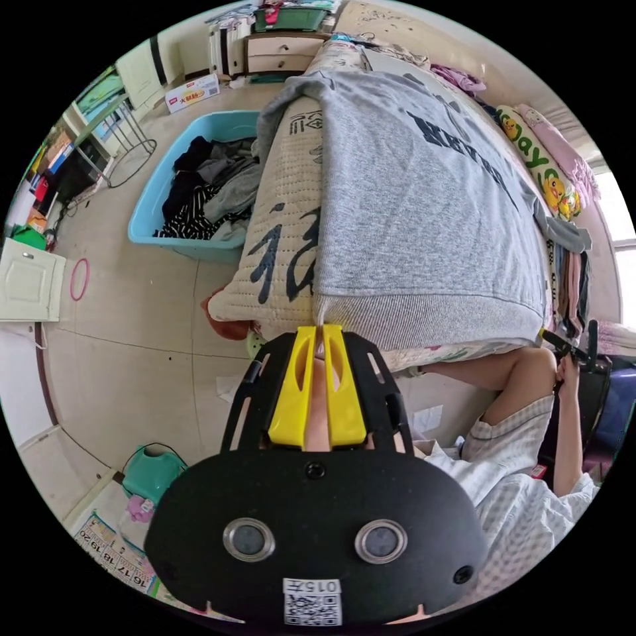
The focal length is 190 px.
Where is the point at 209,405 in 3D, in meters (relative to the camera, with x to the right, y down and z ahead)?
(-0.435, 0.322, 0.610)

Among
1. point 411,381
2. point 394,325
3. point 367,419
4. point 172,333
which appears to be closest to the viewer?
point 367,419

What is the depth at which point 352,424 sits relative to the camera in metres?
0.065

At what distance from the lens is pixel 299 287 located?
0.163 m

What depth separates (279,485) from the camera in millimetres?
41

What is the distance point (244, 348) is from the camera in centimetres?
63.5

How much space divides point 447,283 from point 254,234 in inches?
8.46

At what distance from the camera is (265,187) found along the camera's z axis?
18.6 centimetres

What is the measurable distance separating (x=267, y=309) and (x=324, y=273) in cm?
7.0

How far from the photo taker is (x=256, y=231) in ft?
0.598

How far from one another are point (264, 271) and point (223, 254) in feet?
1.207

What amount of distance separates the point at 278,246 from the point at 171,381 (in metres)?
0.759

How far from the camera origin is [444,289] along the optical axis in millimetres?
167

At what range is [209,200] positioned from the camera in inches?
16.68

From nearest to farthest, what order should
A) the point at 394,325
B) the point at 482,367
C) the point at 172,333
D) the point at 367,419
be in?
the point at 367,419 < the point at 394,325 < the point at 482,367 < the point at 172,333

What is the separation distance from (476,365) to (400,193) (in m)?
0.610

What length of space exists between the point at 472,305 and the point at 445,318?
2.01 inches

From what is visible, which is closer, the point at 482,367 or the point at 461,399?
the point at 482,367

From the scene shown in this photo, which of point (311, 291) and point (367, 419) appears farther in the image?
point (311, 291)

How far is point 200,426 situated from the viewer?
599mm

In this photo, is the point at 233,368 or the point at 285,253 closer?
the point at 285,253

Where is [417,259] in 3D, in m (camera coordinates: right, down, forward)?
(0.094, -0.063, 0.161)

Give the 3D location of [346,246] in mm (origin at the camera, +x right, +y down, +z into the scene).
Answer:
(22, -65, 149)
